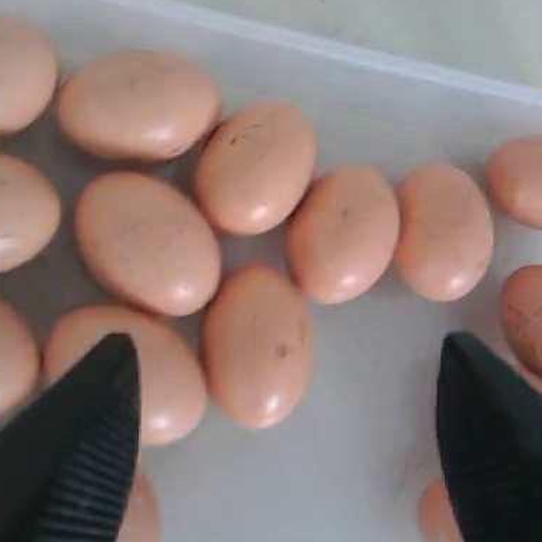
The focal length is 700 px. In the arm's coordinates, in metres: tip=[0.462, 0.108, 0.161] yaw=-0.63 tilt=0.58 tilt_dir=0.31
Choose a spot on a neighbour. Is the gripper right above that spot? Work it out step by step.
Neighbour: pixel (166, 368)
Spot straight below the gripper: (163, 324)
Error right in the picture ≈ 0.000 m
Error up in the picture ≈ -0.014 m
Picture right, in the arm's axes = (cos(yaw), sin(yaw)) = (cos(-0.63), sin(-0.63)) = (0.808, -0.589)
Picture up, in the arm's axes = (-sin(yaw), cos(yaw)) = (0.589, 0.808)
Move = error right · picture right + error up · picture up = 0.000 · (0.808, -0.589) + (-0.014) · (0.589, 0.808) = (-0.008, -0.011) m
New position = tip + move = (0.462, 0.108) + (-0.008, -0.011) = (0.454, 0.097) m
Length of the move = √((-0.008)² + (-0.011)²) = 0.014 m
Lined up (within 0.02 m)? 0.014 < 0.02, so yes
